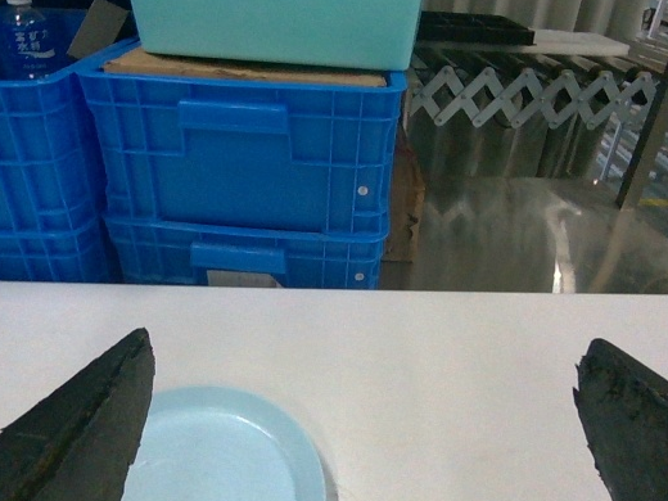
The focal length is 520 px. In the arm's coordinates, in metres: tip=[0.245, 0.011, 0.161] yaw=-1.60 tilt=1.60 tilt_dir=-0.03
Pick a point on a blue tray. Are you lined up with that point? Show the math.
Blue tray: at (222, 468)
Spot straight below the gripper: below the image
Error right in the image ≈ -0.073 m
Error up in the image ≈ 0.155 m
Image right, in the arm's axes = (cos(yaw), sin(yaw)) = (cos(-1.60), sin(-1.60)) = (-0.029, -1.000)
Image up, in the arm's axes = (-sin(yaw), cos(yaw)) = (1.000, -0.029)
Move = error right × image right + error up × image up = -0.073 × (-0.029, -1.000) + 0.155 × (1.000, -0.029) = (0.157, 0.069) m
Target = tip + move = (0.245, 0.011) + (0.157, 0.069) = (0.402, 0.080) m
Length of the move = √(0.157² + 0.069²) = 0.171 m
Lined up (within 0.02 m)? 0.171 ≥ 0.02, so no
